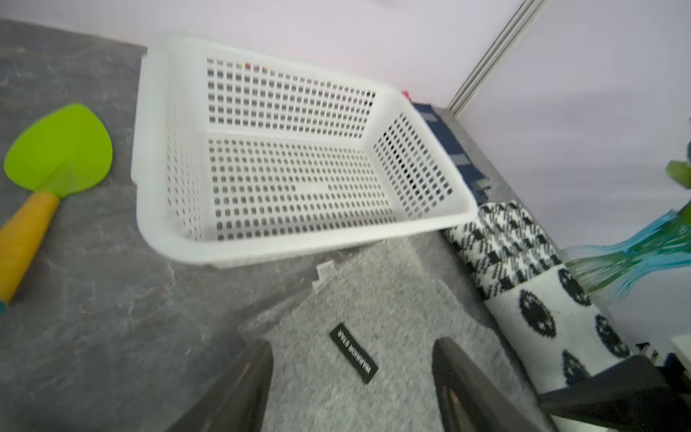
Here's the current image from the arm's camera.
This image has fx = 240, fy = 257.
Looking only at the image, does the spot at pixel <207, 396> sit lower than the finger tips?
Yes.
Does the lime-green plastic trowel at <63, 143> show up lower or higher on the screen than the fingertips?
In the image, the lime-green plastic trowel at <63, 143> appears higher than the fingertips.
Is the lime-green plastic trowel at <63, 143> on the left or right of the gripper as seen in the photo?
With the gripper as reference, the lime-green plastic trowel at <63, 143> sits to the left.
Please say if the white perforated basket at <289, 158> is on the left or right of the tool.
The white perforated basket at <289, 158> lies to the gripper's left.
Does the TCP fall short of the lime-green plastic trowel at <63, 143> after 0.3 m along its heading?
no
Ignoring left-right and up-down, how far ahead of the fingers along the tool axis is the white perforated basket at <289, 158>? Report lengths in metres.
The approach depth from the fingertips to the white perforated basket at <289, 158> is about 0.297 m.
